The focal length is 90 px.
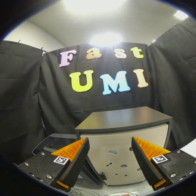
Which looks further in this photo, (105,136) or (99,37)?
(99,37)

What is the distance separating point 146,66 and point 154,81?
0.914 ft

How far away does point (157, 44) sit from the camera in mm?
869

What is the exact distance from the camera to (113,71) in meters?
1.136

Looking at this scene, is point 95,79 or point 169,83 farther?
point 95,79

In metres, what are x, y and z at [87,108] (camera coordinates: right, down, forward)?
(-0.134, 0.157, 1.111)

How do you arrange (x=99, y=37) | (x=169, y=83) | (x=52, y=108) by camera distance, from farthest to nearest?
(x=99, y=37), (x=52, y=108), (x=169, y=83)

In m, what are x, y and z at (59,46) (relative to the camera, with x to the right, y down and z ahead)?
(-1.286, -1.822, 2.104)

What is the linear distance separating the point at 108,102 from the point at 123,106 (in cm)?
18.8

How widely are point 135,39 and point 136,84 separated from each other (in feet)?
7.189

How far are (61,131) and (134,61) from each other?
1.503 m

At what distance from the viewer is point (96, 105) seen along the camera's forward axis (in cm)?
111.7

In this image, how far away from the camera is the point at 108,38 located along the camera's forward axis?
2187 mm

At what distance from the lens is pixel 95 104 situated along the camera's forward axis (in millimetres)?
1120

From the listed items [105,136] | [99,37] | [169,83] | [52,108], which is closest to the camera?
[105,136]

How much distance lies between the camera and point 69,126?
1067mm

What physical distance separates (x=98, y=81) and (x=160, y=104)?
35.30 inches

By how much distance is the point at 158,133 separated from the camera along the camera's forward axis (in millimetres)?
252

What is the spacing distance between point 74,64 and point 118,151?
1289 mm

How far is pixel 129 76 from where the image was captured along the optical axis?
1.087 metres

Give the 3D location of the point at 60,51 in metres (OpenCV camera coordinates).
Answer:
(-0.661, -0.878, 1.198)

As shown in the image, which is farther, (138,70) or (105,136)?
(138,70)

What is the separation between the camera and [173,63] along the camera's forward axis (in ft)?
2.260
